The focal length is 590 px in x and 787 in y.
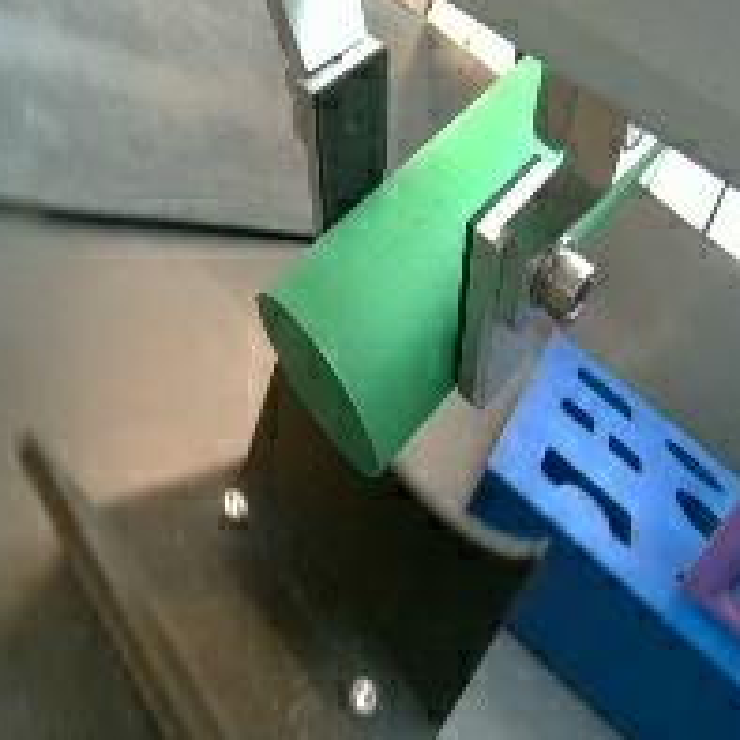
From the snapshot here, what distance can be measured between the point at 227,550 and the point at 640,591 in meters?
0.177

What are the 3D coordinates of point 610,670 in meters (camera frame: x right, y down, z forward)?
(0.110, 0.103, 0.258)

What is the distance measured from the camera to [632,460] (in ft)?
1.187

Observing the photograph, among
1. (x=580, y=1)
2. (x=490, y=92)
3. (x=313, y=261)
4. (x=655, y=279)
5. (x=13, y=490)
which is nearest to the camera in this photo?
(x=580, y=1)

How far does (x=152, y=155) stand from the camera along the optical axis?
15.03 inches

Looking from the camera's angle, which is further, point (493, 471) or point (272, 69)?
point (272, 69)

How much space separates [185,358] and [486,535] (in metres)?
0.179

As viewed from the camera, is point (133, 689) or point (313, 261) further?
point (133, 689)

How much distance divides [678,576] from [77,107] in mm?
378

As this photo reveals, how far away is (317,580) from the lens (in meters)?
0.232

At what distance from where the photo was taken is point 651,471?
1.167ft

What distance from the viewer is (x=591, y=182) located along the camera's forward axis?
0.329 feet

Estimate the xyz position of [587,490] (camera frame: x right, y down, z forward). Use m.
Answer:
(0.116, 0.048, 0.306)

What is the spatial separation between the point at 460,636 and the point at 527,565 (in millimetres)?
34

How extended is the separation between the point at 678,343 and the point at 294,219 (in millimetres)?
362

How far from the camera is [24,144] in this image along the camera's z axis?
32.2 centimetres

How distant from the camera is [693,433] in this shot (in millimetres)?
529

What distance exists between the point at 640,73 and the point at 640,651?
23.9 cm

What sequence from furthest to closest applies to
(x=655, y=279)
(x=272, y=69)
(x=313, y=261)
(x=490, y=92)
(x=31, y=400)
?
(x=655, y=279) → (x=272, y=69) → (x=31, y=400) → (x=490, y=92) → (x=313, y=261)

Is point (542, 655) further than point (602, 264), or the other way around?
point (602, 264)

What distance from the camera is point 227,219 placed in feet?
1.383

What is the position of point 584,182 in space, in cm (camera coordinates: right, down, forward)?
(3.7, -2.5, 10.2)

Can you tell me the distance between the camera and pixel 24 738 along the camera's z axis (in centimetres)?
15.6
